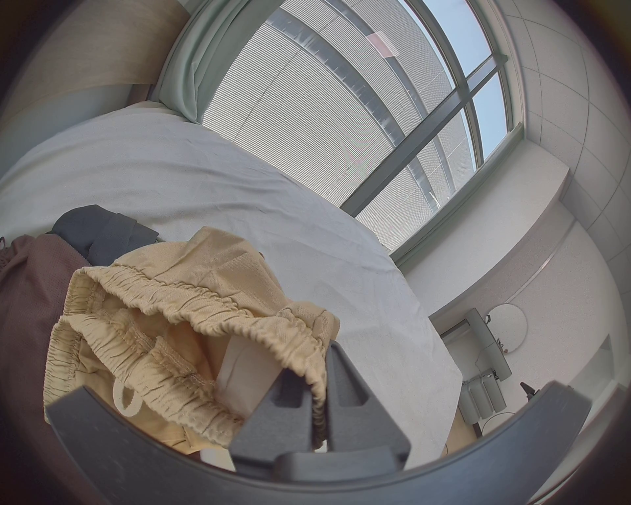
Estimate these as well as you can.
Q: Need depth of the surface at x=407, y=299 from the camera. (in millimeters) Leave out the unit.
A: 925
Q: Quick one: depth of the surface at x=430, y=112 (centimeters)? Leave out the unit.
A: 102.0
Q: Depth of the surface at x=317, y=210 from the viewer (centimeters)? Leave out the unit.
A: 88.0
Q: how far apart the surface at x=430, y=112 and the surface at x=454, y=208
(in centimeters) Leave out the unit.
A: 110.5
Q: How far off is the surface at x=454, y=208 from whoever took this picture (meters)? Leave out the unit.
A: 1.609
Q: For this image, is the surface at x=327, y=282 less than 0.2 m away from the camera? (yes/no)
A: No
